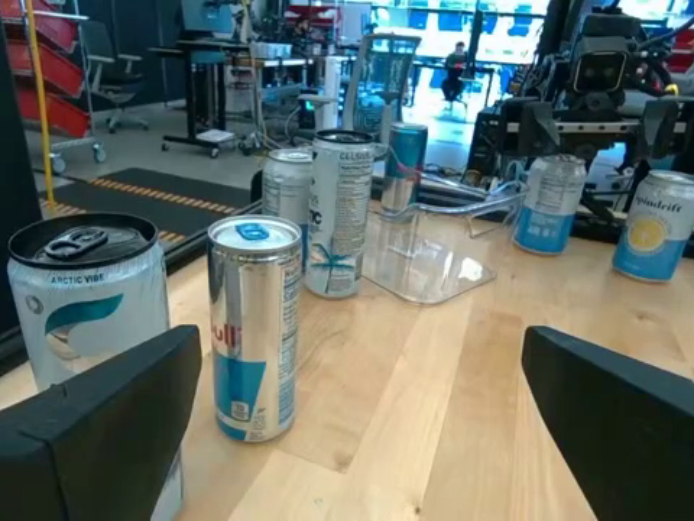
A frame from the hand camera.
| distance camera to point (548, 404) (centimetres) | 9.9 |
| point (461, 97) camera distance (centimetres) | 379.6 |
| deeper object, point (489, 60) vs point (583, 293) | point (489, 60) |
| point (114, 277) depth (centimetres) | 17.1 |
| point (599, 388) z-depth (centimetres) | 8.5 |
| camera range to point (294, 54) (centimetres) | 398.6 |
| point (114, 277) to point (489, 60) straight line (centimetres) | 416.4 |
